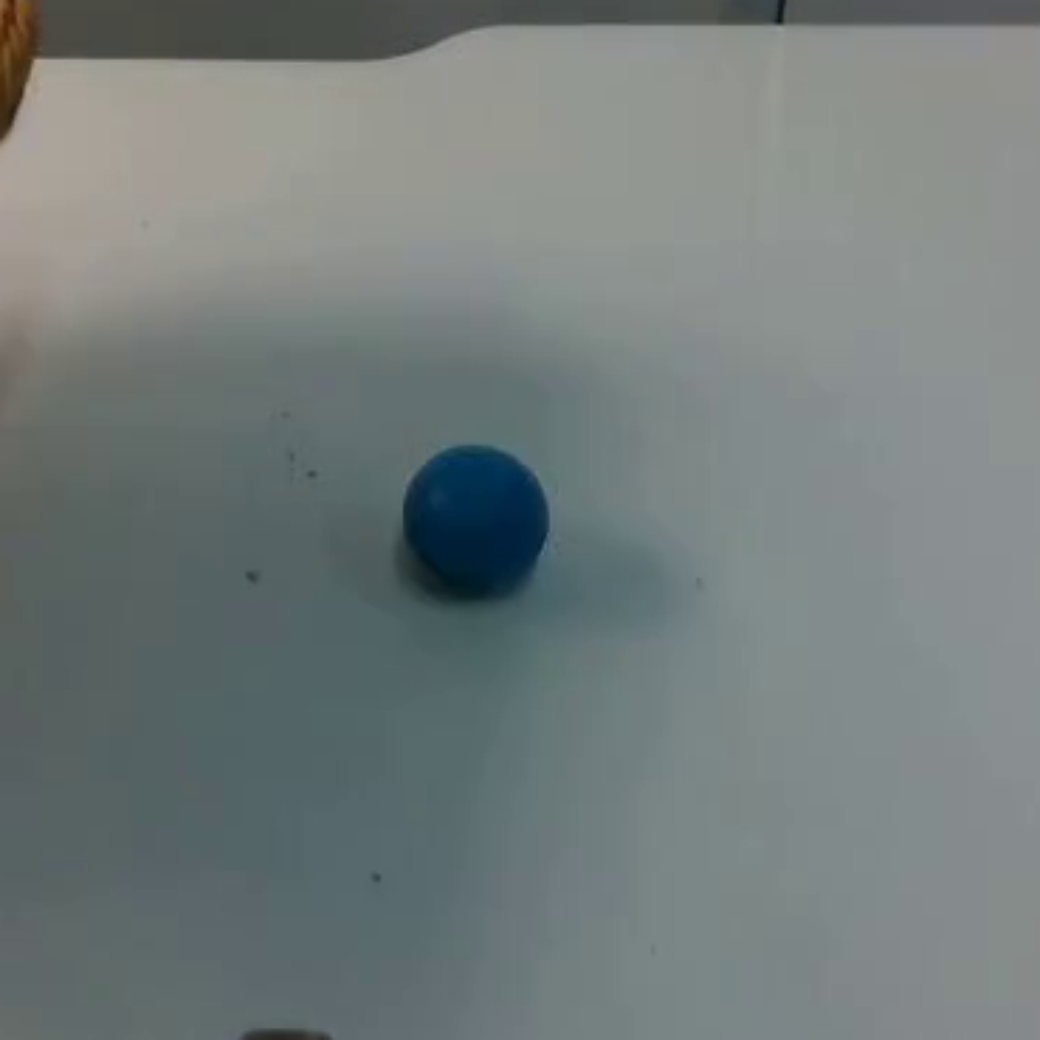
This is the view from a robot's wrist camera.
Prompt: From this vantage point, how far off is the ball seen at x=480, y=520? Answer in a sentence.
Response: The estimated depth of the ball seen at x=480, y=520 from the camera is 48.4 centimetres.

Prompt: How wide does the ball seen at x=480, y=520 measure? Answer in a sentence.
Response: A gripper closing on the ball seen at x=480, y=520 needs an opening of about 4.3 centimetres.

